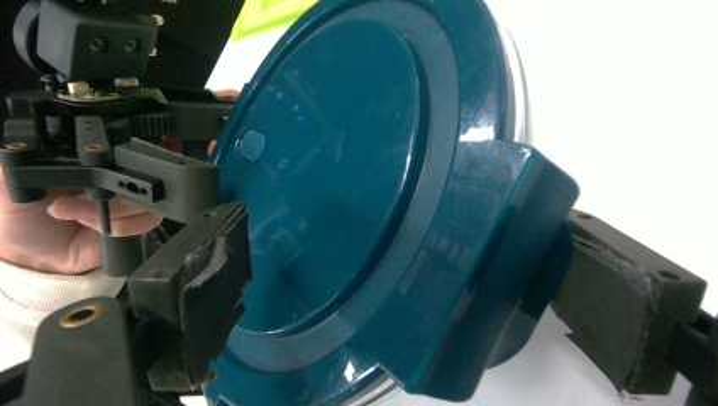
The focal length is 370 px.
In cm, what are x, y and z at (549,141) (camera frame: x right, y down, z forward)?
(7.0, -2.3, 13.4)

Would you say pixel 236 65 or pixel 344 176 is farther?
pixel 236 65

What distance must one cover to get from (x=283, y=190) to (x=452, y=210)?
0.071 meters

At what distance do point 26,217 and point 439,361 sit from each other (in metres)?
0.218

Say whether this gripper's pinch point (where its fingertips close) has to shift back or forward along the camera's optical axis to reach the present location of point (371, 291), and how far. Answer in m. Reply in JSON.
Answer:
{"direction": "back", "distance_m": 0.035}

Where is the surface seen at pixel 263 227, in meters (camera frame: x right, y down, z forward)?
(-0.031, 0.008, 0.122)

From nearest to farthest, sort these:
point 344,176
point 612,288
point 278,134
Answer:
point 612,288
point 344,176
point 278,134

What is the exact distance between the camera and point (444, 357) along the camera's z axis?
0.070 m

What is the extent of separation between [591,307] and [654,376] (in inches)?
0.55

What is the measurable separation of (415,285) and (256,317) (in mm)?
56

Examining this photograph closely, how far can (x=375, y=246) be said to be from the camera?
0.257 ft

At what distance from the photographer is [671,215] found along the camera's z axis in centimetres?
10.2

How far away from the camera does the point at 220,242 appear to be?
79mm

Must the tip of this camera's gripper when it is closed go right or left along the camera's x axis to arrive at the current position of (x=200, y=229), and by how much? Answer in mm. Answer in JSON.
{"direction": "left", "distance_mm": 44}

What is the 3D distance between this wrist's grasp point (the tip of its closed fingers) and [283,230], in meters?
0.033

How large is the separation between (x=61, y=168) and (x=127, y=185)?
0.033 m

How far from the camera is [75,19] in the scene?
162mm

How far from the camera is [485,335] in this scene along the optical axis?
0.073m

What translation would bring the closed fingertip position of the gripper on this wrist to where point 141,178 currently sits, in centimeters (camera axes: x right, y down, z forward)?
(-8.5, -1.7, 1.7)

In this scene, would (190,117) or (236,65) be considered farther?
(236,65)

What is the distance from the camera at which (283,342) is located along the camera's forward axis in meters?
0.102

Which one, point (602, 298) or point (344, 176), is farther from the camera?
point (344, 176)

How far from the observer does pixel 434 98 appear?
0.267 feet

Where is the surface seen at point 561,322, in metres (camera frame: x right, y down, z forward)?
(0.063, 0.037, 0.114)

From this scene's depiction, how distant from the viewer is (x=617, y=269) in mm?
65

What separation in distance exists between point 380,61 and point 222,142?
0.102 m

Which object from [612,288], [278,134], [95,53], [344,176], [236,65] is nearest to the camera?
[612,288]
